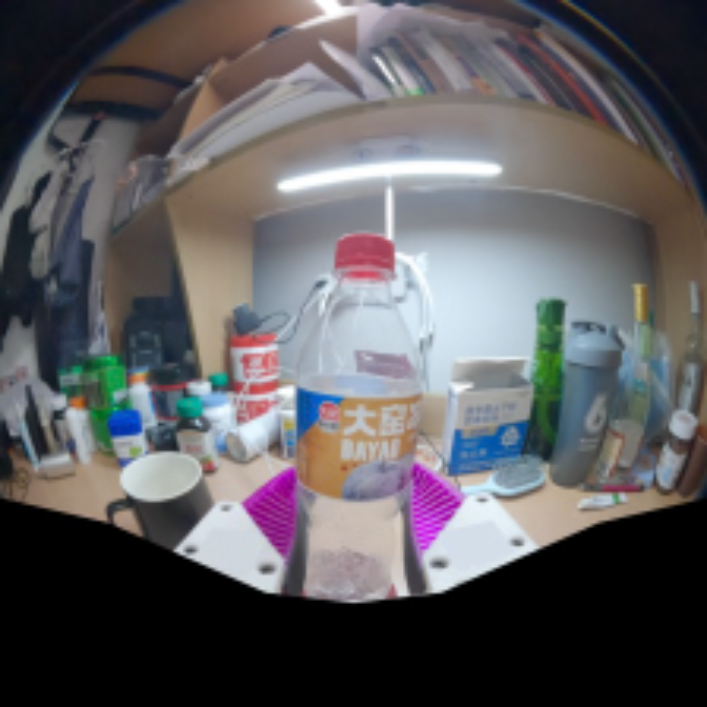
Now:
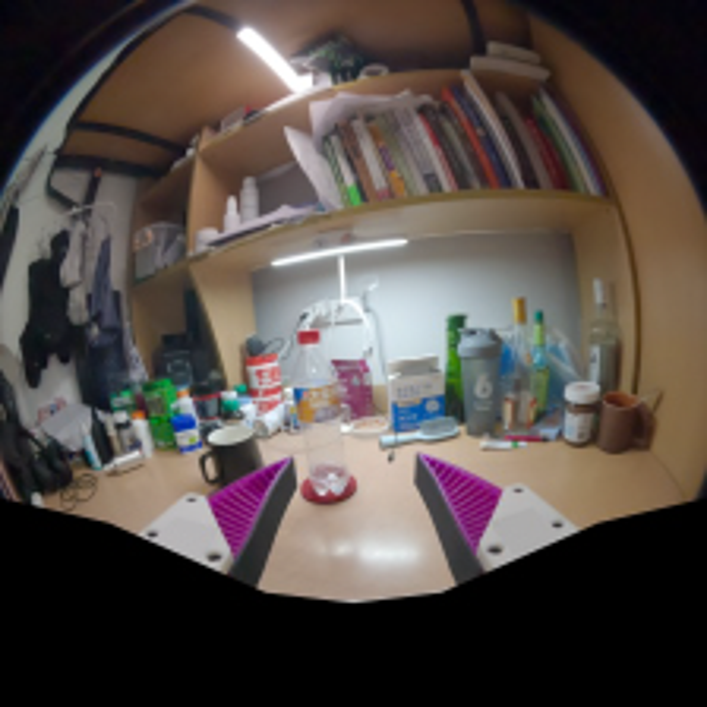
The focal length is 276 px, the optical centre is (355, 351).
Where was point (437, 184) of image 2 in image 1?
[538, 107]
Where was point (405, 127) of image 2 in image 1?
[483, 50]
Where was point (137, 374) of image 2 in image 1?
[96, 345]
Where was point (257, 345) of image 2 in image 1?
[248, 318]
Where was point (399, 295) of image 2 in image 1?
[456, 268]
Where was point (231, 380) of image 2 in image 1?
[208, 366]
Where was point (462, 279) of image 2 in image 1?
[540, 258]
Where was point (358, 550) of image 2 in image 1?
out of view
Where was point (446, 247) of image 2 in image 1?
[521, 214]
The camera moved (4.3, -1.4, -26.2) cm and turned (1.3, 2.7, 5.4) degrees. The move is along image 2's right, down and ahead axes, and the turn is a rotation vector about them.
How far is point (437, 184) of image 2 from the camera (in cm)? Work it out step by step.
In image 1: (538, 107)
Lens distortion: too large to triangulate
Depth by eye ≈ 44.7 cm
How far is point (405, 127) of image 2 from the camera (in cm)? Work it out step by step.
In image 1: (483, 50)
Lens distortion: too large to triangulate
Depth by eye ≈ 43.3 cm
